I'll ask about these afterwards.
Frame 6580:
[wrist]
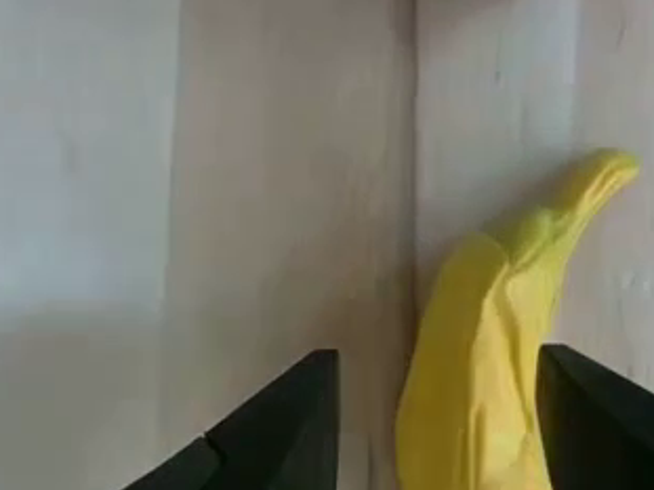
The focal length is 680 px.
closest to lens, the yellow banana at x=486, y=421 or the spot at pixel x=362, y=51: yellow banana at x=486, y=421
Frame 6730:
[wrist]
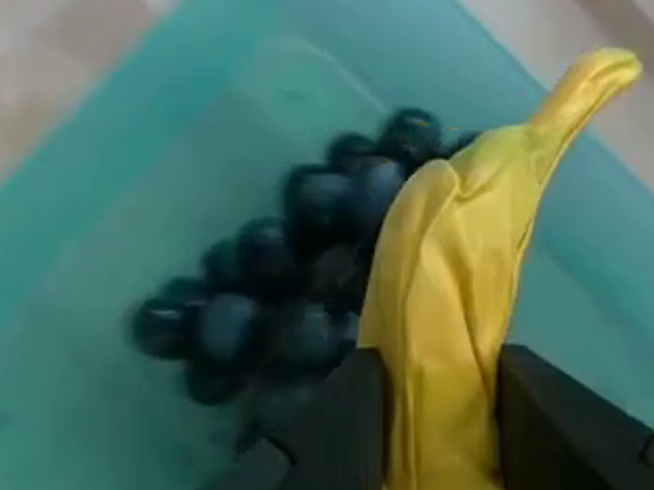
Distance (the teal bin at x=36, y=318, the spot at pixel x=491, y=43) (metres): 0.17
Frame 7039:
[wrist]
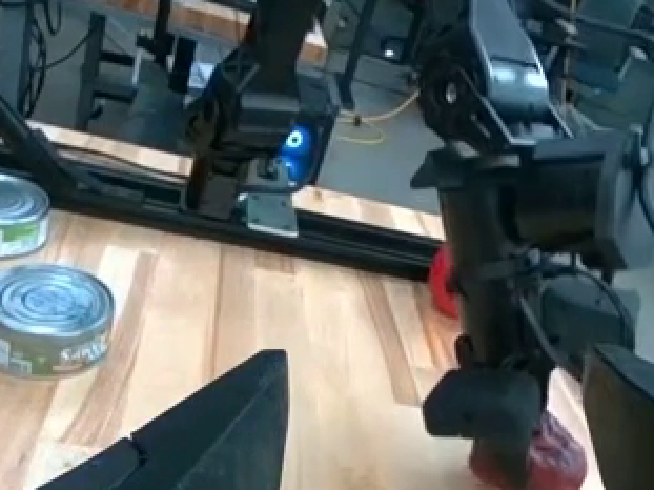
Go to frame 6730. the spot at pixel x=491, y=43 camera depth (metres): 0.24
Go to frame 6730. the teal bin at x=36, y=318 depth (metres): 0.21
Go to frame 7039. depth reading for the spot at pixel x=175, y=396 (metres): 0.47
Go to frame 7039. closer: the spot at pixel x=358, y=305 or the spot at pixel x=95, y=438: spot at pixel x=95, y=438
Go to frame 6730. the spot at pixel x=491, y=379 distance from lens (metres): 0.10
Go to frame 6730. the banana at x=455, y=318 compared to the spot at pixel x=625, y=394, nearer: banana at x=455, y=318
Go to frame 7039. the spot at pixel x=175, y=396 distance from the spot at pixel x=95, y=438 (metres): 0.06
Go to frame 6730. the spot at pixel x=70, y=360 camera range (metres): 0.21
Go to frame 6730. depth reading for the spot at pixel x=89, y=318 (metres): 0.21
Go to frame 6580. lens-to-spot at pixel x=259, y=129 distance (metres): 0.14
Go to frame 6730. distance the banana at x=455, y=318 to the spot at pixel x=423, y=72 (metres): 0.15
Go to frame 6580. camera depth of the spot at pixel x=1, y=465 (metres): 0.14
